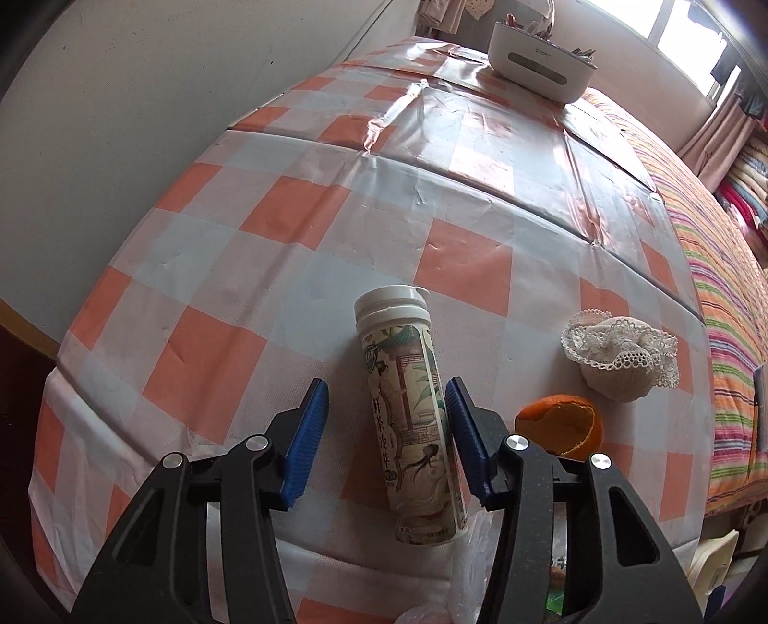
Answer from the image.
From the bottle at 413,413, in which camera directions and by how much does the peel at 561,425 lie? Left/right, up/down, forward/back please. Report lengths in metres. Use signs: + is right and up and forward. [0.067, -0.014, 0.008]
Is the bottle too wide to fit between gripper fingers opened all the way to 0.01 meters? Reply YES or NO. YES
